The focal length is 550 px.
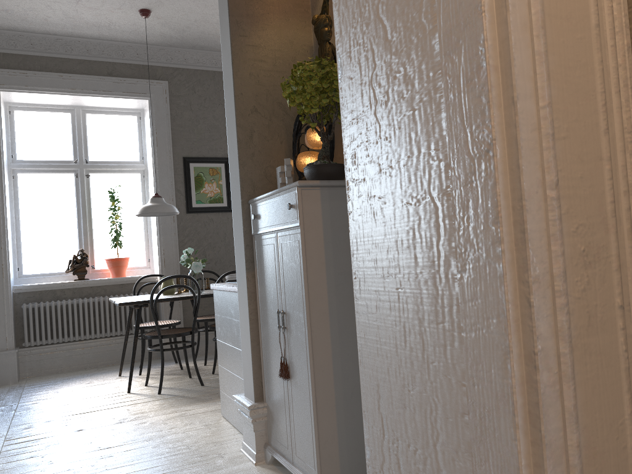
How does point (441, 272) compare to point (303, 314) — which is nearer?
point (441, 272)

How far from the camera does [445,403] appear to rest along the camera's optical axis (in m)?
0.72

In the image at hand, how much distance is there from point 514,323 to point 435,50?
36 centimetres

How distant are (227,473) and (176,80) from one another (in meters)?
4.58

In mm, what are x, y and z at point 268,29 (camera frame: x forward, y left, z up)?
(2842, 368, 1076)

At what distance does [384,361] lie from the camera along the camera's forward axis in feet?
2.83

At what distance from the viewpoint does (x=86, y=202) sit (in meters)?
5.83

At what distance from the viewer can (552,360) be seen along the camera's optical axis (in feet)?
2.00

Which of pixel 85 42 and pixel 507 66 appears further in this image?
pixel 85 42

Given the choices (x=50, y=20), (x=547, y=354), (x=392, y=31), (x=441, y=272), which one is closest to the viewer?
(x=547, y=354)

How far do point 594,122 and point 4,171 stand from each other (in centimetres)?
574

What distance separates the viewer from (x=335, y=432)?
217 cm

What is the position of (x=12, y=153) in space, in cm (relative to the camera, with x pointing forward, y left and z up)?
(557, 334, 85)

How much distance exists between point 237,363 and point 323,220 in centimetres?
132

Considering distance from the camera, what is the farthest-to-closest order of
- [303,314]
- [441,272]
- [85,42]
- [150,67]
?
[150,67] → [85,42] → [303,314] → [441,272]

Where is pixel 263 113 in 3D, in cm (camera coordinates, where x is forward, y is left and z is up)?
(280, 39, 63)

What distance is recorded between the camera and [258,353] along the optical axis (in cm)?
272

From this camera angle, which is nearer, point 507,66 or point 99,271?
point 507,66

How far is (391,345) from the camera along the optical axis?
84 cm

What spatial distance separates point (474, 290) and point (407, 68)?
32 centimetres

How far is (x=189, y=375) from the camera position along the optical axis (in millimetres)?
4760

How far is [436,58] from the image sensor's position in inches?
27.8

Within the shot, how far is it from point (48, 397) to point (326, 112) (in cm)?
356
